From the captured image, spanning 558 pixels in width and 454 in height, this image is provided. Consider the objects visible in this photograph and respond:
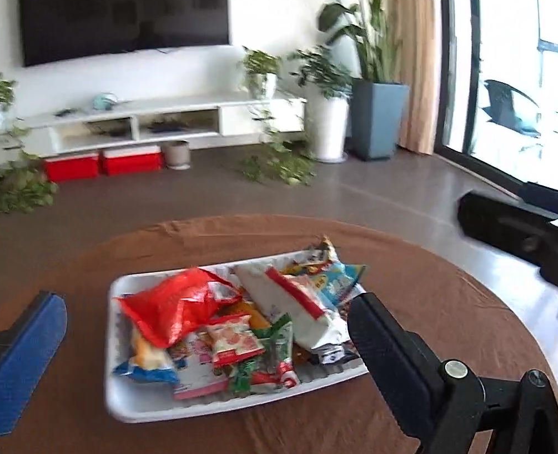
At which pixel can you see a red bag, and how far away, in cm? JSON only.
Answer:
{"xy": [175, 305], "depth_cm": 31.4}

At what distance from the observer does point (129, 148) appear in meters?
1.885

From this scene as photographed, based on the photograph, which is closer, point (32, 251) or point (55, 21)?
point (32, 251)

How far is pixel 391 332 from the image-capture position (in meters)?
0.090

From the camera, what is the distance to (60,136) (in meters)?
1.713

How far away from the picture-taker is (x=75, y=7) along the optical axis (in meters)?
1.448

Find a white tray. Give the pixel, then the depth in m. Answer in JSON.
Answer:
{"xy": [128, 403], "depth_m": 0.239}

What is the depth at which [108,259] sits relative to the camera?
0.449 metres

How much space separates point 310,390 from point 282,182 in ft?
5.570

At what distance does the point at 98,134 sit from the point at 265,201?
1134 millimetres

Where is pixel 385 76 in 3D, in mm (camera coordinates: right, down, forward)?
(764, -979, 2102)

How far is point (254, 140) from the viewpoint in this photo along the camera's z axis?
235.3cm

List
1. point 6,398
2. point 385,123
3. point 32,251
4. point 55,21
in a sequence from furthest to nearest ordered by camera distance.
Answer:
point 385,123
point 55,21
point 32,251
point 6,398

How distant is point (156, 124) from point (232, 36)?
75.3cm

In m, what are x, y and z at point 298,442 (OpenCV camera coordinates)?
(0.026, 0.182, 0.251)

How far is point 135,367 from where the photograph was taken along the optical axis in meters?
0.266

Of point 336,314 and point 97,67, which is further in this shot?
point 97,67

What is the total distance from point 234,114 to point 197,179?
1.438ft

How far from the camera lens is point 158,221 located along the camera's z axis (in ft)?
4.961
